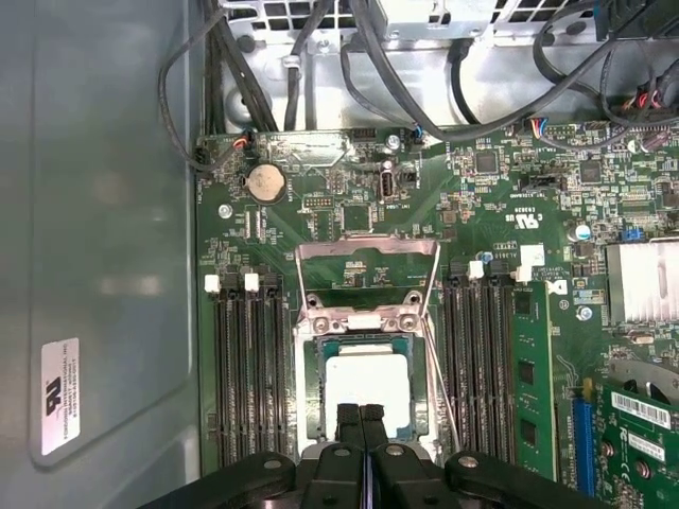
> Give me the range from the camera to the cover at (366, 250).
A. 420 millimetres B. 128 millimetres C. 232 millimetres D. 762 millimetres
C
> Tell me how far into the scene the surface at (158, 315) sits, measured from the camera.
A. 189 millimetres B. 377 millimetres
A
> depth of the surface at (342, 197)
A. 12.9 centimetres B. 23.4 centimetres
B
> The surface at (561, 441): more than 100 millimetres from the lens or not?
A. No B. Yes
B
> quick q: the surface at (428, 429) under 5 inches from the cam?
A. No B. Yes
A
